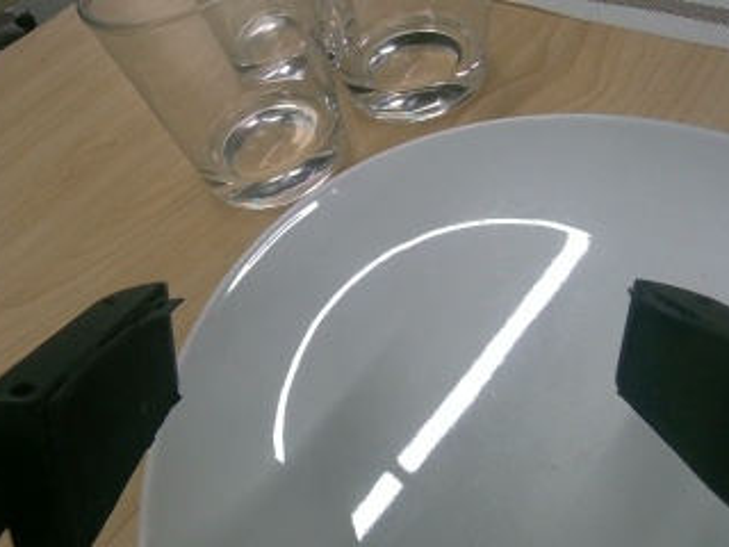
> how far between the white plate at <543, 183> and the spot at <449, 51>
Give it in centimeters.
8.4 cm.
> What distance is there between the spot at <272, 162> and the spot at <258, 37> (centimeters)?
4.9 cm.
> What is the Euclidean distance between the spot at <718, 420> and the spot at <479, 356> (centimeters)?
7.0 cm.
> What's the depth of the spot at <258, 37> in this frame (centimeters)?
14.3 cm.
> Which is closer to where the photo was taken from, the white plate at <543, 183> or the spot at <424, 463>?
The spot at <424, 463>.
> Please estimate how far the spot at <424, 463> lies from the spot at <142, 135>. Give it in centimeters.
21.3 cm.
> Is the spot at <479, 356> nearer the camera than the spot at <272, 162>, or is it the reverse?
The spot at <479, 356>.
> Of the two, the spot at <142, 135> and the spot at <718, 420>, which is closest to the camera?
The spot at <718, 420>.
